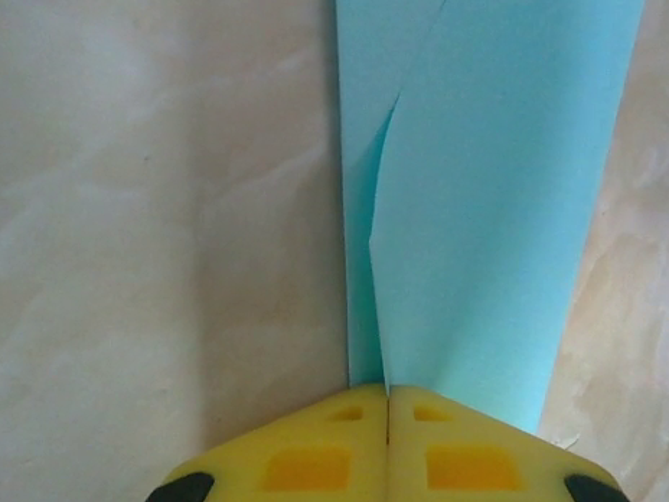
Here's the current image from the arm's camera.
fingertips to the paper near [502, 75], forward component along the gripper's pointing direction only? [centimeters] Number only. 2.6
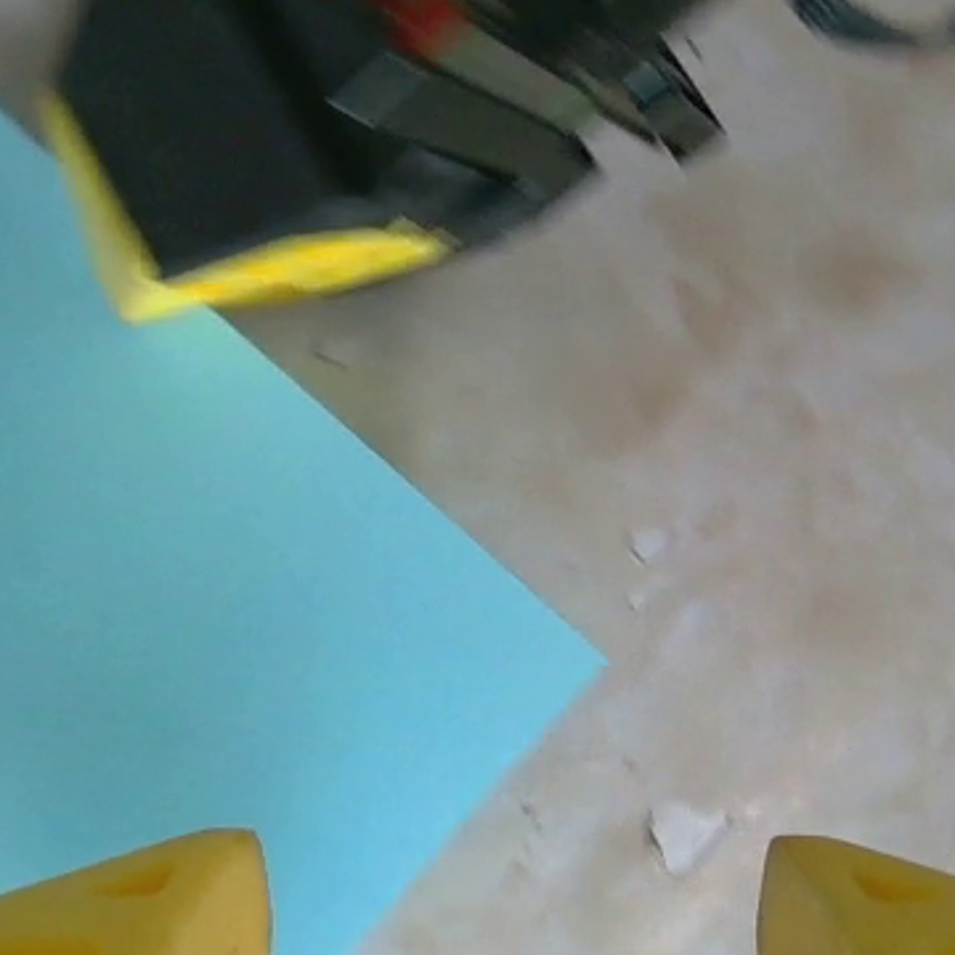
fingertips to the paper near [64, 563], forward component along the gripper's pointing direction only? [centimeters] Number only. 9.3
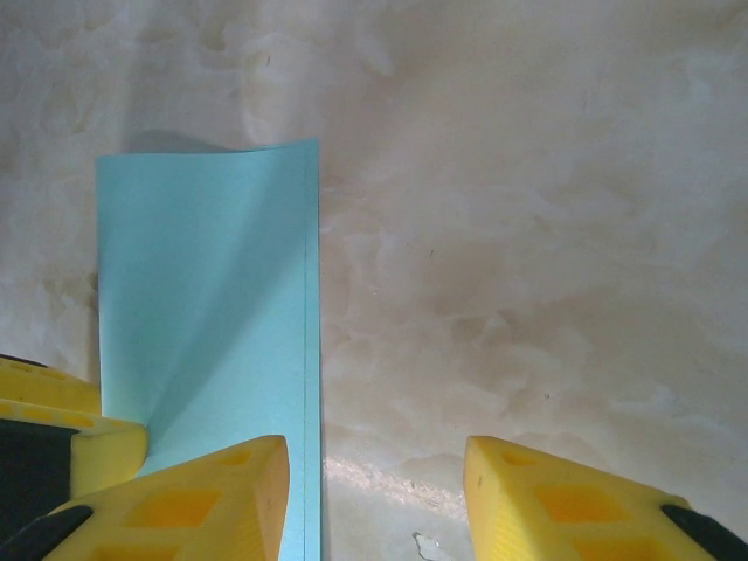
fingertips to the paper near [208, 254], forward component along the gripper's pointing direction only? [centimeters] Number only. 9.1
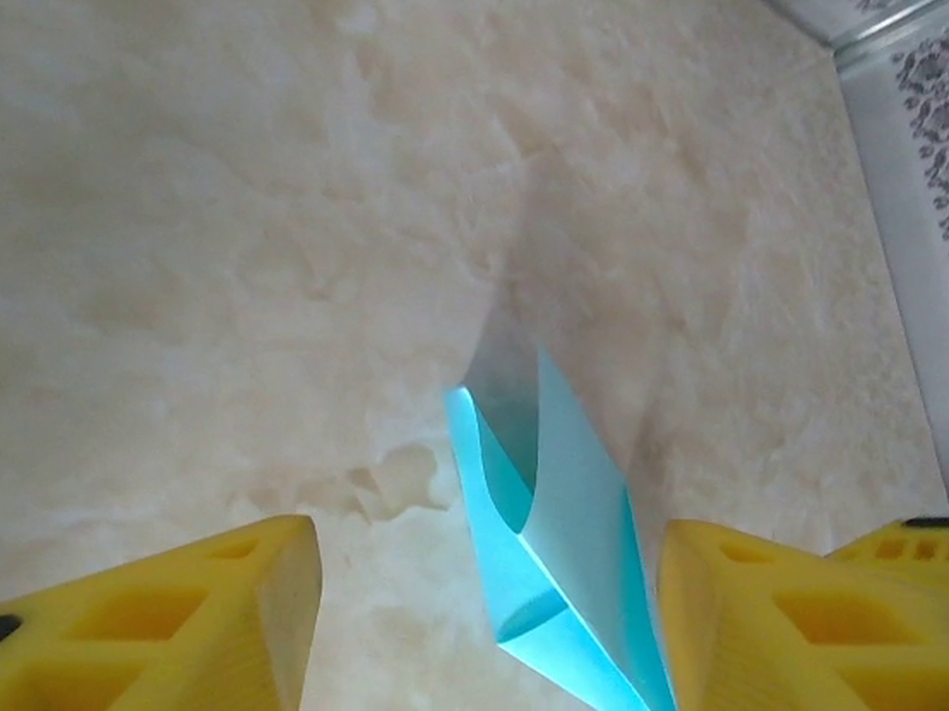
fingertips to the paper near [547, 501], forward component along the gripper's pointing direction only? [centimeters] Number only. 12.2
